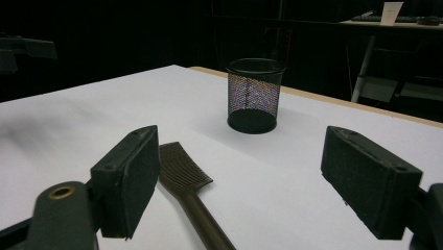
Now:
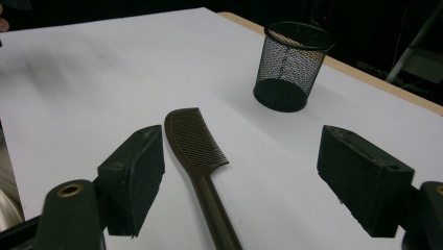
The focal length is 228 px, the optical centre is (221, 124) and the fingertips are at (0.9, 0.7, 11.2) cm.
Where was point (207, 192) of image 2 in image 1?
[196, 207]
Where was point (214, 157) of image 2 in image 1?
[199, 178]
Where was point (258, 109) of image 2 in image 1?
[234, 135]
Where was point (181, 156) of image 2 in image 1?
[166, 182]
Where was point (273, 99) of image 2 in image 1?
[245, 124]
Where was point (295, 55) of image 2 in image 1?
[256, 87]
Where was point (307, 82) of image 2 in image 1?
[272, 107]
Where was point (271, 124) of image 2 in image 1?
[248, 145]
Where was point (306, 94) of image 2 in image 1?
[274, 116]
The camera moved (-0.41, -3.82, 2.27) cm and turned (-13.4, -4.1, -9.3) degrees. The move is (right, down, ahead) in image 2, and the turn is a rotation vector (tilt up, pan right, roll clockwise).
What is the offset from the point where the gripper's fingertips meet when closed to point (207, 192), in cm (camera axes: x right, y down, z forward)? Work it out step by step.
In image 1: (196, 207)
Lens distortion: small
Without the rotation = (196, 207) rotated by (13.4, 4.1, 9.3) degrees = (205, 147)
Shift in y = 147 - 192 = -45 px
Pixels from centre = 147 - 124 = 23 px
Depth = (focal length * move down - pixels from centre * move ahead) / shift = (228 * (-3.82) - 23 * 2.27) / (-45) = (-870.96 - 52.21) / (-45) = -923.17 / (-45) = 20.5 cm
Right of the camera = (x - centre x) * depth / focal length = (207 - 221) * 20.5 / 228 = -1.3 cm
Down from the camera = (y - centre y) * depth / focal length = (192 - 124) * 20.5 / 228 = 6.1 cm
From the fingertips = (right, down, depth) - fingertips = (-1.3, 6.1, 20.5) - (0.9, 0.7, 11.2) = (-2.2, 5.4, 9.3) cm
Is that point where the fingertips would close? no
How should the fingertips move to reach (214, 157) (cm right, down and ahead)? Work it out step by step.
In image 1: (199, 178)
Lens distortion: small
Without the rotation = (199, 178) rotated by (13.4, 4.1, 9.3) degrees = (212, 121)
Shift in y = 121 - 157 = -36 px
Pixels from centre = 121 - 124 = -3 px
Depth = (focal length * move down - pixels from centre * move ahead) / shift = (228 * (-3.82) - (-3) * 2.27) / (-36) = (-870.96 - (-6.81)) / (-36) = -864.15 / (-36) = 24.0 cm
Right of the camera = (x - centre x) * depth / focal length = (214 - 221) * 24.0 / 228 = -0.7 cm
Down from the camera = (y - centre y) * depth / focal length = (157 - 124) * 24.0 / 228 = 3.5 cm
From the fingertips = (right, down, depth) - fingertips = (-0.7, 3.5, 24.0) - (0.9, 0.7, 11.2) = (-1.6, 2.8, 12.8) cm
Is that point where the fingertips would close? no
